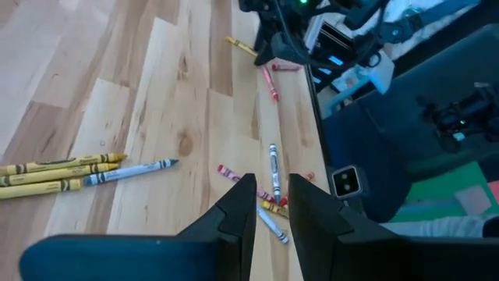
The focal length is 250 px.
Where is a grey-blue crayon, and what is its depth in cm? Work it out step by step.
Location: (101, 178)
Opposite edges: (83, 182), (177, 161)
Span in the image = sqrt((177 - 83)^2 + (182 - 161)^2) = 96 px
Real span: about 9.2 cm
Distance = focal length * real span / span in the image = 250 * 9.2 / 96 = 24.0 cm
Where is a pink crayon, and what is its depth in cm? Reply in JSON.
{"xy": [226, 172], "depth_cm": 32.1}
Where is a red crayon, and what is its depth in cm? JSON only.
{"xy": [267, 76], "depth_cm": 45.9}
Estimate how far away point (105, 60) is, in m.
0.298
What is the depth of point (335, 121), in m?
1.140
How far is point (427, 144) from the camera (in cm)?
119.8
